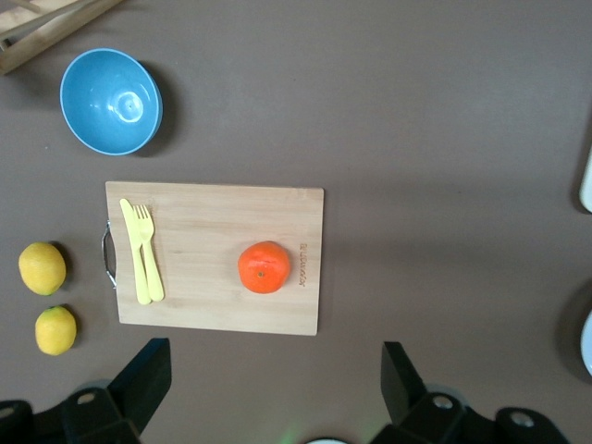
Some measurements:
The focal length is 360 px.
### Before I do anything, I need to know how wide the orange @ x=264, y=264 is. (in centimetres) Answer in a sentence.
From the image, the width of the orange @ x=264, y=264 is estimated at 7 centimetres.

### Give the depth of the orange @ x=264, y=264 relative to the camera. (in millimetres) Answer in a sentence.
From the viewpoint of this photo, the orange @ x=264, y=264 is 500 millimetres away.

